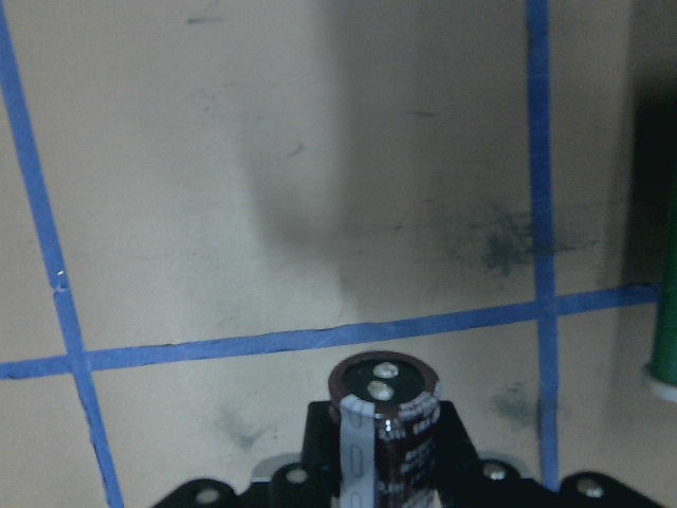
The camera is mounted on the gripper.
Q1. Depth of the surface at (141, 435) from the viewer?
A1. About 26.4 cm.

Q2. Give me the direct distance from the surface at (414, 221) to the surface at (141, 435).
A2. About 18.5 cm.

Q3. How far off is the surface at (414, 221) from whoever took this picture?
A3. About 23.8 cm.

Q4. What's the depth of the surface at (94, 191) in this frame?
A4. About 23.5 cm.

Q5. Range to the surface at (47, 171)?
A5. About 23.3 cm.

